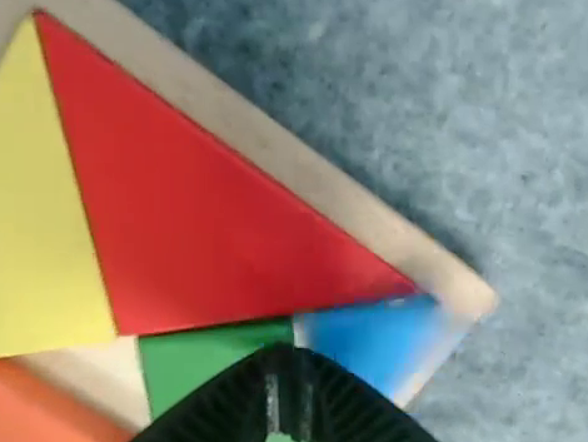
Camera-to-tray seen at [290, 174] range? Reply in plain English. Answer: Around 11.7 cm.
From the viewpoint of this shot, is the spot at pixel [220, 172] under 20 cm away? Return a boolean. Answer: true
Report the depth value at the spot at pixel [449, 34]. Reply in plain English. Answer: 11.9 cm, roughly.
